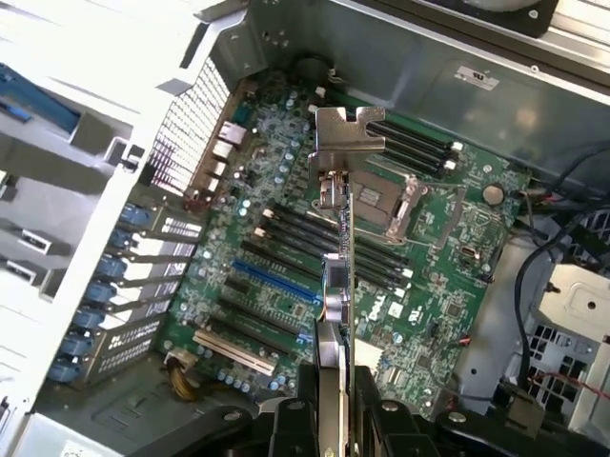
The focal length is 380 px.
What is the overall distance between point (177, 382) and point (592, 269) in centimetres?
35.3

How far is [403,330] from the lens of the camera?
14.36 inches

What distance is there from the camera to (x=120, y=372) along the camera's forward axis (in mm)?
324

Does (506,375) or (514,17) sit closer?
(506,375)

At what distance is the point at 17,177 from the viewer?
42.2 centimetres

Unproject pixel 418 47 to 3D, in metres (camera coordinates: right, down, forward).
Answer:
(0.082, -0.132, 0.265)

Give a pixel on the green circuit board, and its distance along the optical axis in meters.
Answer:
[448,296], 0.365 meters

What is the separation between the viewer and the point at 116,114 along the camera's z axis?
43.3cm

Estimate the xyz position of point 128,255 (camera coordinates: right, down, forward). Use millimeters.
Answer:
(-131, 17, 278)

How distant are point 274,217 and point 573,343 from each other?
0.925ft

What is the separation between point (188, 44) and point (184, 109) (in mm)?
45

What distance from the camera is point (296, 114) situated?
39.4 centimetres

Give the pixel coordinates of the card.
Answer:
(335, 274)

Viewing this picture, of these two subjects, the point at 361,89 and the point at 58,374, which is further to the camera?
the point at 361,89

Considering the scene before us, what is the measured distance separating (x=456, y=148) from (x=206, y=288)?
285mm

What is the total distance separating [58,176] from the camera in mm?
367

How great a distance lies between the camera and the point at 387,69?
0.319 m

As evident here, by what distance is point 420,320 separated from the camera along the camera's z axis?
36.5cm

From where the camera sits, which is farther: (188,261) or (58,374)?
(188,261)
